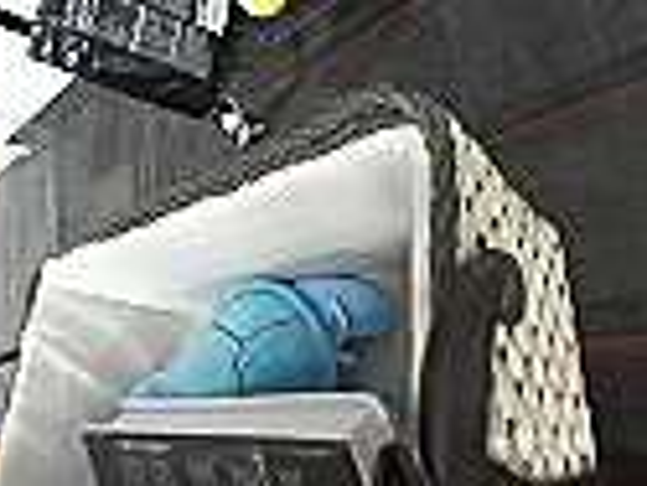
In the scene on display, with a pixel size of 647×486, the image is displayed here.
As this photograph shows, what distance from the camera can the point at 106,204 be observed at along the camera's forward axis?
1.430 metres

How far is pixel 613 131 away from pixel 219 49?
0.605 m

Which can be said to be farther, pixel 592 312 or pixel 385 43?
pixel 385 43

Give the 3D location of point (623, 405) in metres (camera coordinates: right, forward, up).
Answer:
(0.387, 0.559, -0.210)

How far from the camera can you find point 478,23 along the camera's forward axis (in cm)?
72.7

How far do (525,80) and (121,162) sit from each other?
1.159 metres

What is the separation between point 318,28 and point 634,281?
745 mm

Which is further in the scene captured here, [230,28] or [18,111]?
[18,111]

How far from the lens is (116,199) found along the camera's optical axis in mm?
1391

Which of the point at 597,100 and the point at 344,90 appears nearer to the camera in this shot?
the point at 597,100

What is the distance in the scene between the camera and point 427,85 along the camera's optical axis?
0.774 meters

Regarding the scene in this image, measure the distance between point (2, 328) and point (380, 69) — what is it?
6.040ft

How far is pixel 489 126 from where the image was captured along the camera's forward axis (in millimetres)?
701

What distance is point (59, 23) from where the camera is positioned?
2.093 ft

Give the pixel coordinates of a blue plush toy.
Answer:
[261,343]

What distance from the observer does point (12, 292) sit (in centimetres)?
182.3

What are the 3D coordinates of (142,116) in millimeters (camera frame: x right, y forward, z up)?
(-521, 1333, 367)

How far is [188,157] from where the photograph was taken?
1.182 metres
